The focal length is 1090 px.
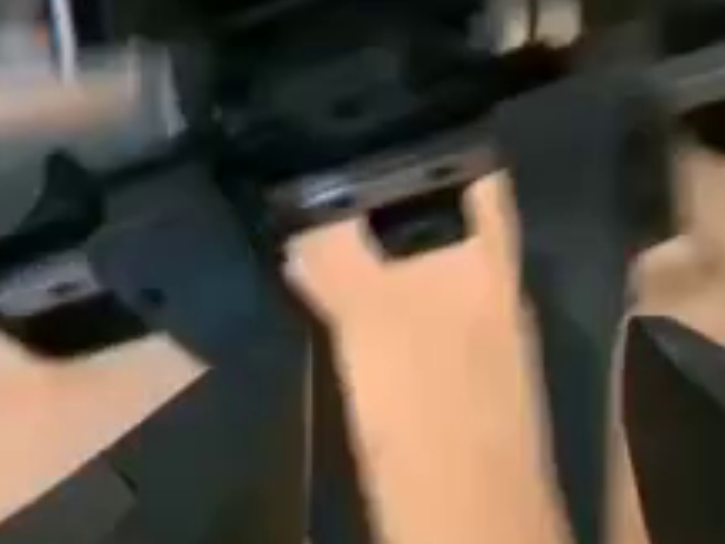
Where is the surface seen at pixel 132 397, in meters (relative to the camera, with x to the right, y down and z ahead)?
(-0.108, 0.058, 0.513)

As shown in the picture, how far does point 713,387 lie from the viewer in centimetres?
8.7

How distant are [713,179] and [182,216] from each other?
226mm

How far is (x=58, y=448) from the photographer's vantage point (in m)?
0.49

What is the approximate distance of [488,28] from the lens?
0.663 ft

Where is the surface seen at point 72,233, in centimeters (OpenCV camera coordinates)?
(-5.6, -0.8, 21.0)

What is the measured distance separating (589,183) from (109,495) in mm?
125

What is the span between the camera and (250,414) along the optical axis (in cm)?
8.2

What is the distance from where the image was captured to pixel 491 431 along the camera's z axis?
483mm

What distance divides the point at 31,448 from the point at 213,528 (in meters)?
0.45

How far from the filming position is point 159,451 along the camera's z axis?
0.07m

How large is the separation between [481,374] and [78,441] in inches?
7.30

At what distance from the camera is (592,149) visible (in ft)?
0.59

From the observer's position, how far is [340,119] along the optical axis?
20.1 cm

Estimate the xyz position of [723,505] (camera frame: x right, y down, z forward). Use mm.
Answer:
(27, 18, 84)

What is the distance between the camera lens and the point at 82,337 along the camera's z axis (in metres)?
0.24

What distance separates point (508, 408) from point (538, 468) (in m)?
0.04
